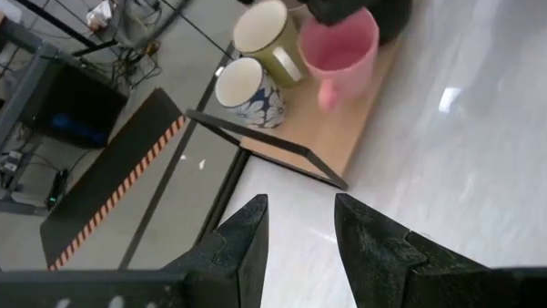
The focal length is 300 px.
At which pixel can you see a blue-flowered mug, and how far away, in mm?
[247, 85], 423 mm

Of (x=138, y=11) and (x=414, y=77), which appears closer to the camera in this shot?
(x=414, y=77)

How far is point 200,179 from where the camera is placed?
5.695ft

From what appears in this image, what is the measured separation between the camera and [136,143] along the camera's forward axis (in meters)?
2.14

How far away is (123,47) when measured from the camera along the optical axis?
8.598 ft

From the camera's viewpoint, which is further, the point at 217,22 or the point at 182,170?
the point at 217,22

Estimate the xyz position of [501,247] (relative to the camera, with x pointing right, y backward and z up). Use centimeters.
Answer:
(27.8, -34.9, -11.4)

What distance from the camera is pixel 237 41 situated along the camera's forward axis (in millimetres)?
447

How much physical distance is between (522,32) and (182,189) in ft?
5.51

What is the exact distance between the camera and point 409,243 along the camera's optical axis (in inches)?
2.60

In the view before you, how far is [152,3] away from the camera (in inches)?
104.39

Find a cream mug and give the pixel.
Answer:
(264, 34)

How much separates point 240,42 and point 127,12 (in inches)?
114.20

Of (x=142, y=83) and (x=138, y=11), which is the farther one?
(x=138, y=11)

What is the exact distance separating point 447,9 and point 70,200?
264.4 cm

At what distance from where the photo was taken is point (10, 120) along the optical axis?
2.03m

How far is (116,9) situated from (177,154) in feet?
5.81

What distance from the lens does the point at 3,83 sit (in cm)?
245.2

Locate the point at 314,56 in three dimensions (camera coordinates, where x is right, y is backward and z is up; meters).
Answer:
(0.051, -0.362, 0.119)
